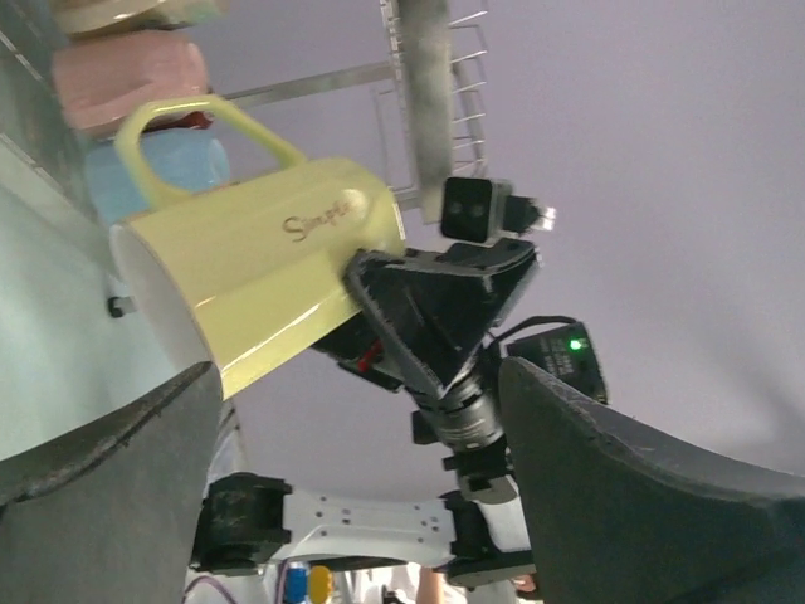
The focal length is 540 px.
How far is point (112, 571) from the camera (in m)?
0.08
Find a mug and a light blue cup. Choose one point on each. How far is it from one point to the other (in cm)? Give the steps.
Mug: pixel (233, 257), depth ~ 19.3 cm
Light blue cup: pixel (185, 154), depth ~ 47.4 cm
Gap across the image ~ 15.9 cm
Depth gap = 47.4 - 19.3 = 28.1 cm
Total distance = sqrt(gap across the image**2 + depth gap**2) = sqrt(15.9**2 + 28.1**2) = 32.3 cm
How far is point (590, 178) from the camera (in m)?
0.76
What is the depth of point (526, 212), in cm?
33.7
